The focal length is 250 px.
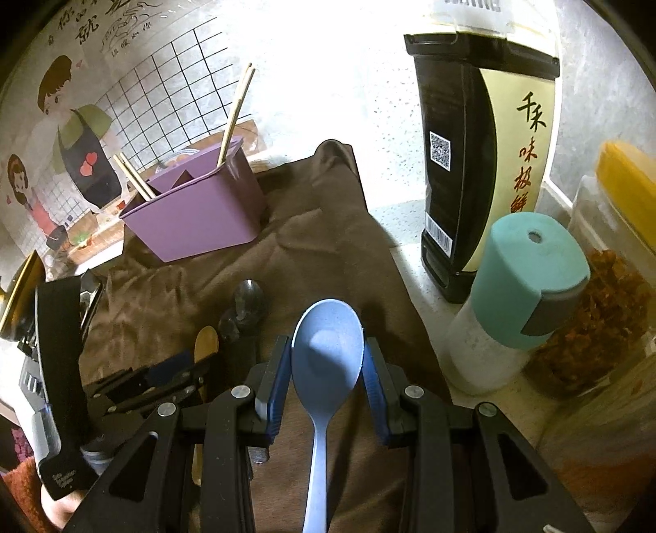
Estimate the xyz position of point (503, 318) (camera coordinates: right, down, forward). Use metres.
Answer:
(0.072, 0.016, 0.083)

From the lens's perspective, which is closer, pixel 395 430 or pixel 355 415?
pixel 395 430

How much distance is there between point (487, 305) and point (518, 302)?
20 millimetres

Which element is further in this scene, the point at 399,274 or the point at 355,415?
the point at 399,274

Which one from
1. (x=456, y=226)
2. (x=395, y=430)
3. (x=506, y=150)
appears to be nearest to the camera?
(x=395, y=430)

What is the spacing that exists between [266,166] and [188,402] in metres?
0.363

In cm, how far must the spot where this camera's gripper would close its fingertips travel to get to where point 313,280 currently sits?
11.2

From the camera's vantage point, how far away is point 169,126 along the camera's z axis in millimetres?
306

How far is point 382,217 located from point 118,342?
36.5 centimetres

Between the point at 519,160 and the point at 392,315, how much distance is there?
11.7 centimetres

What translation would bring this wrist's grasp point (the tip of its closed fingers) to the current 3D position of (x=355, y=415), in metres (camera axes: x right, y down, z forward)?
(0.018, 0.054, 0.020)

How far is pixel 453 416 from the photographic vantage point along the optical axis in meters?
0.064

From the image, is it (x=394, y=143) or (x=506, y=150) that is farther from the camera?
(x=394, y=143)

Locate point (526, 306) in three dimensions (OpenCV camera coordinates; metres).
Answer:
(0.072, 0.010, 0.069)

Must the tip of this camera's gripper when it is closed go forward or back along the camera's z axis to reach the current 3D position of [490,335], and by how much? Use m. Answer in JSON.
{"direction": "back", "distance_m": 0.035}

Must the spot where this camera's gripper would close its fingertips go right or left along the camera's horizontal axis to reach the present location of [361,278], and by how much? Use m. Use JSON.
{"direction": "right", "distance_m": 0.024}

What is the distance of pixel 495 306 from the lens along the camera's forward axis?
86 millimetres

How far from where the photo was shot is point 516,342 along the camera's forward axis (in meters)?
0.084

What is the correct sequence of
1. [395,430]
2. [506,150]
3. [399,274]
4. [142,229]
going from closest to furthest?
1. [395,430]
2. [506,150]
3. [399,274]
4. [142,229]

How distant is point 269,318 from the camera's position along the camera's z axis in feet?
0.724

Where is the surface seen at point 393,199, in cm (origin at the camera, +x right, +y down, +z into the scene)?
(6.0, -7.1, 21.2)

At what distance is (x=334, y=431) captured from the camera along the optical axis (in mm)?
145

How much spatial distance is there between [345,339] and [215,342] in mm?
147

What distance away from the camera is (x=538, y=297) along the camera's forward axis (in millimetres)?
63

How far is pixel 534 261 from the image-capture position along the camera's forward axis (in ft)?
0.226

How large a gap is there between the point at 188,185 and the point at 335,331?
0.709 ft

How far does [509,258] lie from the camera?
0.242 feet
